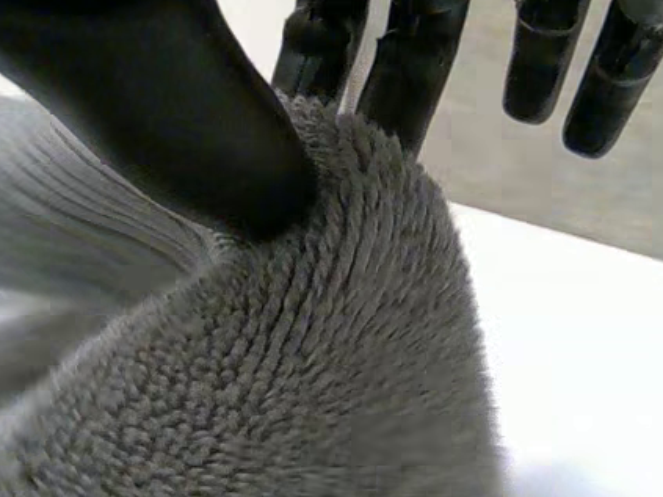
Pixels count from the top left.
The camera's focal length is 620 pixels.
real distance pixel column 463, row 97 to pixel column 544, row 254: 25 centimetres
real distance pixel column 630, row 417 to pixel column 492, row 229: 35 centimetres
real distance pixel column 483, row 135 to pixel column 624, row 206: 19 centimetres
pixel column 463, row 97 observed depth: 77 centimetres
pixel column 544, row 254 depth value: 60 centimetres
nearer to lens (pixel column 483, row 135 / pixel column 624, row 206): Pixel column 624, row 206
